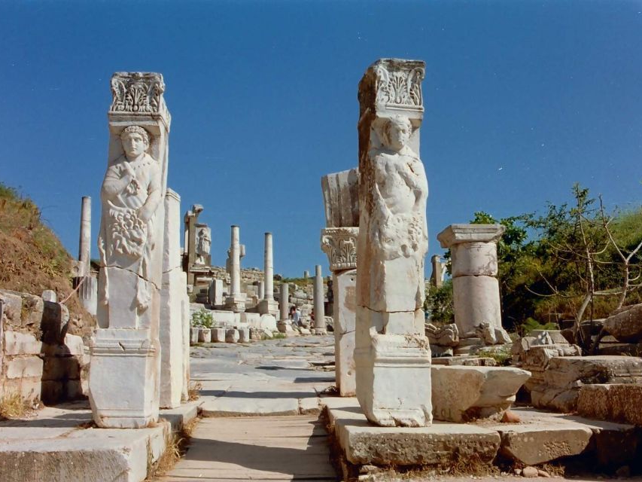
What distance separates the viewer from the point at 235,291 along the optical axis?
1285 inches

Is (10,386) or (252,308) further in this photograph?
(252,308)

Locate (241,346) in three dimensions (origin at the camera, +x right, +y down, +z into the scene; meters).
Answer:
(-2.83, 3.74, 20.80)

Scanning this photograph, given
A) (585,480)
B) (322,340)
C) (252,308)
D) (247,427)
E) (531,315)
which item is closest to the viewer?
(585,480)

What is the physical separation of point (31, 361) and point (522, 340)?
21.4 ft

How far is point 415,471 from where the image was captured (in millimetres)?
4119

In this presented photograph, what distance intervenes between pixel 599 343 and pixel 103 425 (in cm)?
674

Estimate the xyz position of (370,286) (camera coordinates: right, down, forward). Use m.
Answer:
(0.40, 0.36, 4.72)

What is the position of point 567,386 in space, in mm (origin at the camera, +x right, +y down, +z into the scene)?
(2780, 1641, 6709)

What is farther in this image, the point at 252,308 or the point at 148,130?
the point at 252,308

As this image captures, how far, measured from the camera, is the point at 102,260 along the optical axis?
15.6 feet

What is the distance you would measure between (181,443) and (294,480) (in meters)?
1.48

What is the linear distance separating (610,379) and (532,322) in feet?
26.0

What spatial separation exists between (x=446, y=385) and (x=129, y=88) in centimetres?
388

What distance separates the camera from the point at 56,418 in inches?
221

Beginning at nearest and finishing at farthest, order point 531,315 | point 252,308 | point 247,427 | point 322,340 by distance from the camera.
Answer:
point 247,427 < point 531,315 < point 322,340 < point 252,308

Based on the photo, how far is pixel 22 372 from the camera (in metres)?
6.17

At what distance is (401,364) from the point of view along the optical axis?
449 centimetres

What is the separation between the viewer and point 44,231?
67.5 feet

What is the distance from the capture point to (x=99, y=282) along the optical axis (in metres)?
4.66

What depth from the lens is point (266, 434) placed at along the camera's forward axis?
5.99m

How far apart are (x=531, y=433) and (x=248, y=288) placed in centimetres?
4046
